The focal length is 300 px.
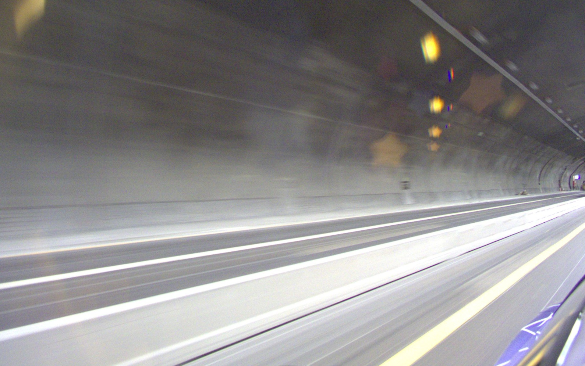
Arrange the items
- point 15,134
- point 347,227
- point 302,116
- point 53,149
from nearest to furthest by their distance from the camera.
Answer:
point 15,134, point 53,149, point 347,227, point 302,116

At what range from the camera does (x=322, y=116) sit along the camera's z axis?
13.2 metres

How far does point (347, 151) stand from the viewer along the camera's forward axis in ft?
49.6

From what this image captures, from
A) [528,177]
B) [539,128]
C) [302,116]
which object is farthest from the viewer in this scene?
[528,177]

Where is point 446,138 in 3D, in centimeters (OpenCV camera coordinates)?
(1098, -273, 2107)

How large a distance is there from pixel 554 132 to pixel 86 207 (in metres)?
43.2

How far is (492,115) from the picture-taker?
72.1 ft

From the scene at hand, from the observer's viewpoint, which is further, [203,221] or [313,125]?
[313,125]

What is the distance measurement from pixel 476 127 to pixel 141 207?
2319 centimetres

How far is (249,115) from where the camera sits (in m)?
11.0

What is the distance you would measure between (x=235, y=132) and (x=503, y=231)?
8663 millimetres

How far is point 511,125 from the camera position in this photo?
83.9 feet

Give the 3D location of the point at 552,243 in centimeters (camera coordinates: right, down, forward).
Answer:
(643, 150, 738)

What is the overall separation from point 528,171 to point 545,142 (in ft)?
16.4

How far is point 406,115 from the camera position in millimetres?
16507

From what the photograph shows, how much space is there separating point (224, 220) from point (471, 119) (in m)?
18.9

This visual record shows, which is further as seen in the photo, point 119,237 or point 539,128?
point 539,128

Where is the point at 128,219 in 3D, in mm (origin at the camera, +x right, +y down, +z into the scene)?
(-4591, 1111, 8675)

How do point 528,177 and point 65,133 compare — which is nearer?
point 65,133

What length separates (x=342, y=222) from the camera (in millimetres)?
10934

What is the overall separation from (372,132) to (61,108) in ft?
42.7

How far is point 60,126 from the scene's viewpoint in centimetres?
773

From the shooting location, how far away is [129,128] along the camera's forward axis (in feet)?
28.6
